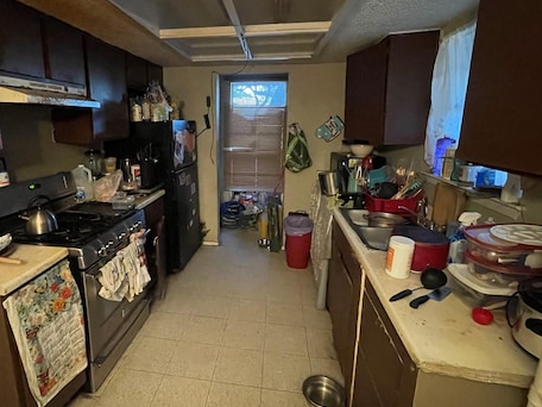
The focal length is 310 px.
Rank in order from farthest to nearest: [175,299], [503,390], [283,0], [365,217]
1. [175,299]
2. [365,217]
3. [283,0]
4. [503,390]

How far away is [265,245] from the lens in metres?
3.94

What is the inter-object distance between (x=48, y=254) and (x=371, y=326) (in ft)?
5.02

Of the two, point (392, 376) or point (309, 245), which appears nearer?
point (392, 376)

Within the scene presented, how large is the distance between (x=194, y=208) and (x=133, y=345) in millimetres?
1679

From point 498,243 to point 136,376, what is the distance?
6.46 feet

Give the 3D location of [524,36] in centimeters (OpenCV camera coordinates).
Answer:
(75, -51, 103)

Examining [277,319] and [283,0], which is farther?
[277,319]

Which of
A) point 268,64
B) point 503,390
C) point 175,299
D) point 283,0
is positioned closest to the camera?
point 503,390

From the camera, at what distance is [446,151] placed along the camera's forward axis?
6.66 feet

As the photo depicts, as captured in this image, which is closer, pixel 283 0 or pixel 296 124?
pixel 283 0

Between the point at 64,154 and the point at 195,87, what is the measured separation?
173 cm

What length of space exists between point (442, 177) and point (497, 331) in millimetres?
1084

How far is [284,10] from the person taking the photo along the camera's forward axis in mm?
2070

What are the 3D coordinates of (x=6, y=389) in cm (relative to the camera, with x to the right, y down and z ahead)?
(-113, 79, 121)

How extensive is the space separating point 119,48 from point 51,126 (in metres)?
0.87

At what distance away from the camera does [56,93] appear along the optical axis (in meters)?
1.60

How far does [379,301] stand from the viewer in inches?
53.0

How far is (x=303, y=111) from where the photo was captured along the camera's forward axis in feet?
11.6

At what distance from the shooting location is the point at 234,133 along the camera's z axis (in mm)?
4127

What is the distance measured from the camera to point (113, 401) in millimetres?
1688

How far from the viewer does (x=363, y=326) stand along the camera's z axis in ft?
5.10

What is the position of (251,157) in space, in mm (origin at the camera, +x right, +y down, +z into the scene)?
(-304, -641, 4199)
